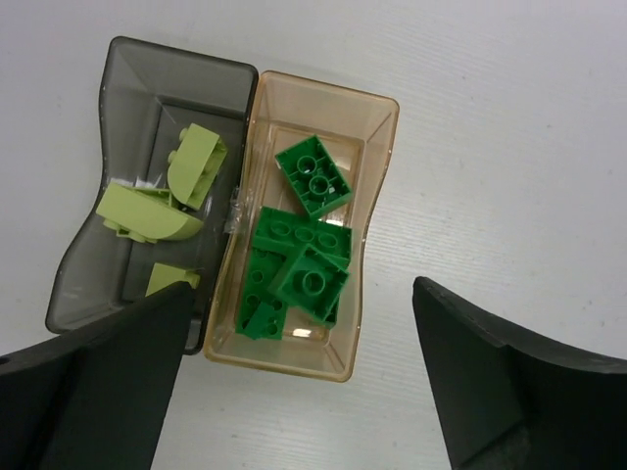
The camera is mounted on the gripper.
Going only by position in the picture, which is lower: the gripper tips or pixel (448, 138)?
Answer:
the gripper tips
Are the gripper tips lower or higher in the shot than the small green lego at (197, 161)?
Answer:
lower
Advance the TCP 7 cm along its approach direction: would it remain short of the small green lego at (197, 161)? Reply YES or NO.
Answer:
YES
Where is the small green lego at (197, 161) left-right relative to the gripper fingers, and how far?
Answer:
left: 0.066 m
